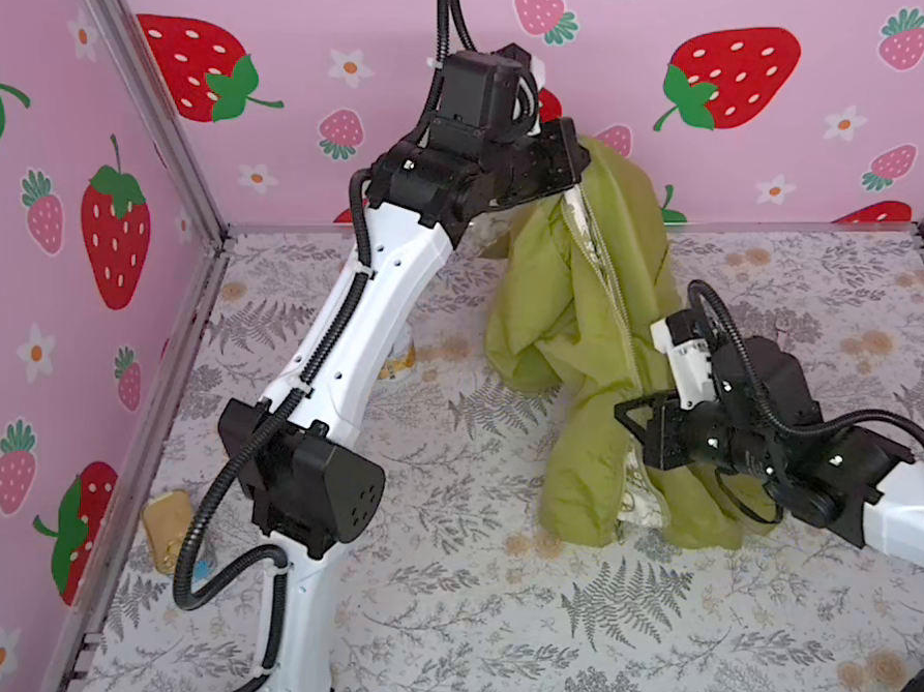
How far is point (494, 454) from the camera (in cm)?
98.9
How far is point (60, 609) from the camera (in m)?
0.884
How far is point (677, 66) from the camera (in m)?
1.059
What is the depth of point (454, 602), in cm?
86.5
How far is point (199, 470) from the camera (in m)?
0.972
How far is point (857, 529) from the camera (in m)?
0.568
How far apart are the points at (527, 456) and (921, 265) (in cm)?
71.7
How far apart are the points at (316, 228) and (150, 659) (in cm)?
67.1
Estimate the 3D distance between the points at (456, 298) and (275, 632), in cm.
62.1
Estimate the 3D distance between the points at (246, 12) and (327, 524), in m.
0.714
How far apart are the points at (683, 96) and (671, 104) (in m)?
0.023
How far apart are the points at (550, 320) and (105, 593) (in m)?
0.617
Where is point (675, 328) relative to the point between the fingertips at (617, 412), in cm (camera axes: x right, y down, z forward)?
4.8, -9.2, -7.5
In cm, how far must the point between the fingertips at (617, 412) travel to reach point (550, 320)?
14.5
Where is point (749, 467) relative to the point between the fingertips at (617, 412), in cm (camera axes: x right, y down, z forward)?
9.9, 2.6, -14.7
